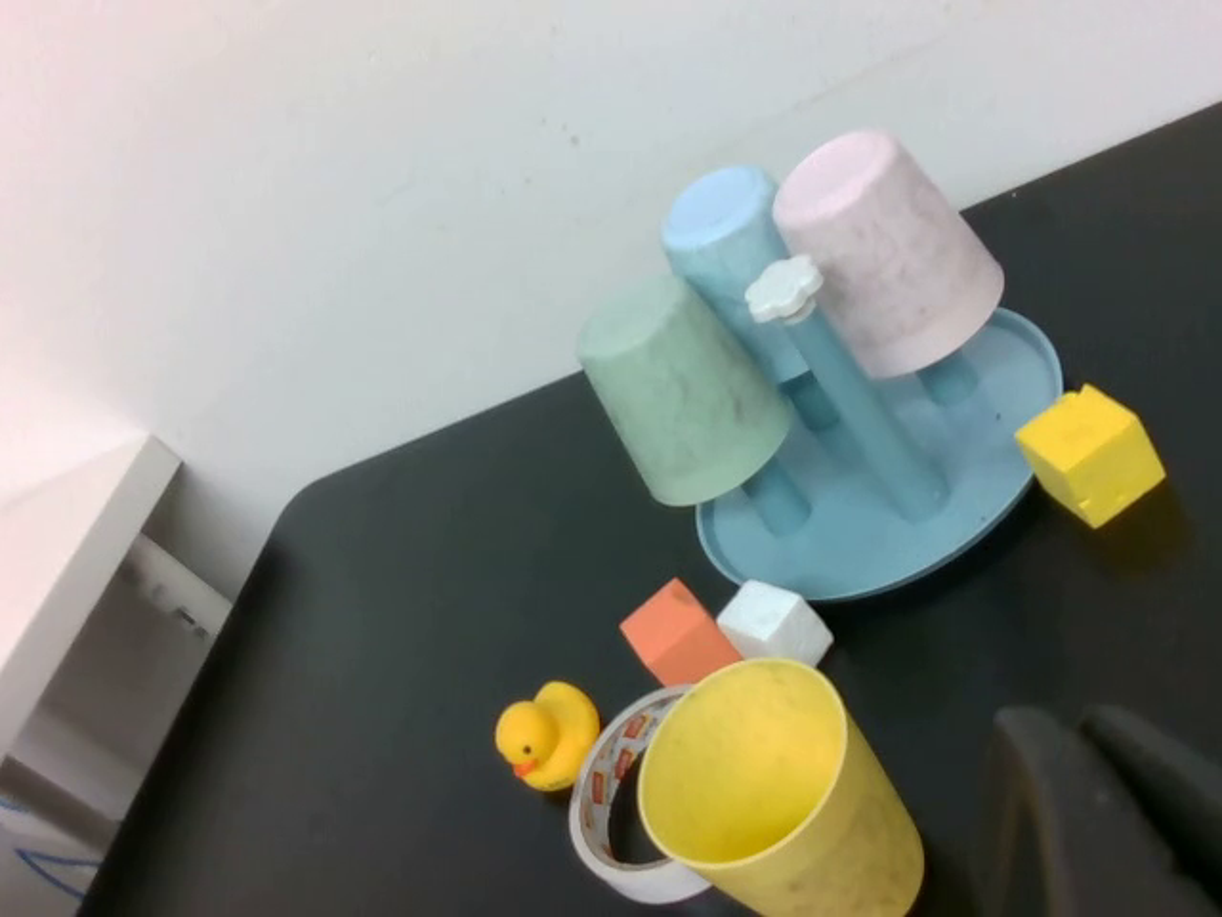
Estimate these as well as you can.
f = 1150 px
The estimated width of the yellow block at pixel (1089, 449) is 4.1cm.
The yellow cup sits 37.6cm from the camera.
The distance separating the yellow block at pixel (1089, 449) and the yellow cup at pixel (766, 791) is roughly 17.1cm.
